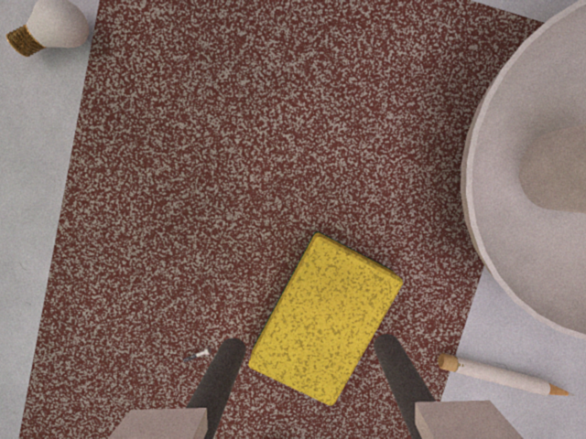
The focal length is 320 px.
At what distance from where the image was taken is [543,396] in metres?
0.23

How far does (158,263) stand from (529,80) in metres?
0.27

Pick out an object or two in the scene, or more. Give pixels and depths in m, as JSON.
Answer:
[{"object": "bolt", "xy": [199, 354], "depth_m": 0.229}, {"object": "pen", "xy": [499, 376], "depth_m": 0.220}, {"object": "sponge", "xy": [324, 318], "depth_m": 0.202}, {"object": "bowl", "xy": [574, 251], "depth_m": 0.211}, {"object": "bulb", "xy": [50, 27], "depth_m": 0.189}]

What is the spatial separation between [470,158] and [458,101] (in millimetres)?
75

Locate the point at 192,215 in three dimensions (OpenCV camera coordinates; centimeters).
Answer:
(-6.8, -0.3, 22.3)

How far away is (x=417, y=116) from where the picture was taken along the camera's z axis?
0.695 feet

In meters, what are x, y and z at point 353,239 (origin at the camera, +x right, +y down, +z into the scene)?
(0.042, 0.014, 0.222)

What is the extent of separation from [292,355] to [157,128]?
171mm

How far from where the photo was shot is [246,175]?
0.22 metres

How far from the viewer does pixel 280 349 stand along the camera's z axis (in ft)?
0.67

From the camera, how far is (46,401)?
9.45 inches

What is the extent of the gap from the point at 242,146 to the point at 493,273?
0.17 m

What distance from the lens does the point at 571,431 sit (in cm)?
23.5

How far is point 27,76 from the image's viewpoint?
0.710ft

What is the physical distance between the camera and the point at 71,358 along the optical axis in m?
0.24
